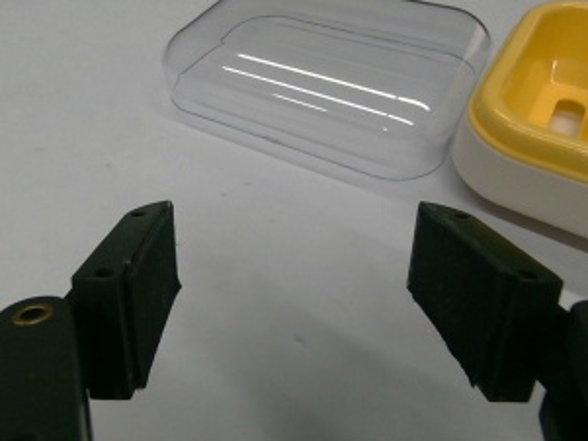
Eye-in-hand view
Q1. What's the distance from my viewpoint to the point at (x=483, y=131)? Measure in cm.
A1. 13.4 cm.

Q2. What's the depth to the point at (x=385, y=194)? Measure in cm.
A2. 15.9 cm.

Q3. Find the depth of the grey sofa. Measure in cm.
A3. No grey sofa in this image.

Q4. is there a yellow dish here
A4. Yes.

